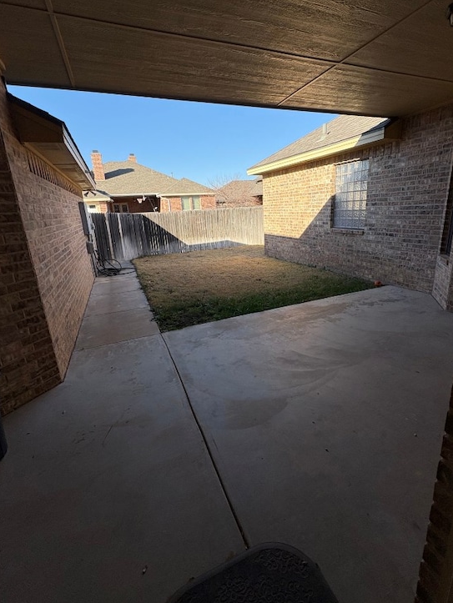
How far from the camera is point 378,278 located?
6688 mm

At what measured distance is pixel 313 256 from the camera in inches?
350

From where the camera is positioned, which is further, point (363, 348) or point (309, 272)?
point (309, 272)

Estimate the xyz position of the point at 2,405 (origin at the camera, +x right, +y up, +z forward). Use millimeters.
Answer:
(-2062, -948, 2835)

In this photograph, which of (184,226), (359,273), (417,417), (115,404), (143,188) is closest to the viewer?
(417,417)

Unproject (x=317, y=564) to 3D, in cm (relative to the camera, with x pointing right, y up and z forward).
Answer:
(46, -131, 152)

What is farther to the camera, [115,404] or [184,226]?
[184,226]

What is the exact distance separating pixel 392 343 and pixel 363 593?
2938mm

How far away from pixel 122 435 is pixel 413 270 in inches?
238

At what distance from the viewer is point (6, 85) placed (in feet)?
10.1

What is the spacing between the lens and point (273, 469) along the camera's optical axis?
2.08 metres

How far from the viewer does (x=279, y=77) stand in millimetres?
3536

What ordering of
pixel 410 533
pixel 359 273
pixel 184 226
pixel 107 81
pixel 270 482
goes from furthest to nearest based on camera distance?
pixel 184 226 > pixel 359 273 > pixel 107 81 > pixel 270 482 > pixel 410 533

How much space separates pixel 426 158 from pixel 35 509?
7.22m

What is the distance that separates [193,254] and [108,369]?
10168 millimetres

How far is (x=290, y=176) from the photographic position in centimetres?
927

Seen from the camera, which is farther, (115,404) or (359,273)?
(359,273)

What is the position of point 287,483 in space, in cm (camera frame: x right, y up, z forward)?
(41, -118, 197)

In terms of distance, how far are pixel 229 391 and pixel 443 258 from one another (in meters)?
4.61

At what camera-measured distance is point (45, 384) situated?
318cm

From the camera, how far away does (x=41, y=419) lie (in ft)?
9.05

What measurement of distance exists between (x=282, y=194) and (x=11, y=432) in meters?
9.44

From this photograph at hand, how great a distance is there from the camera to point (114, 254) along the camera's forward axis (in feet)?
41.9
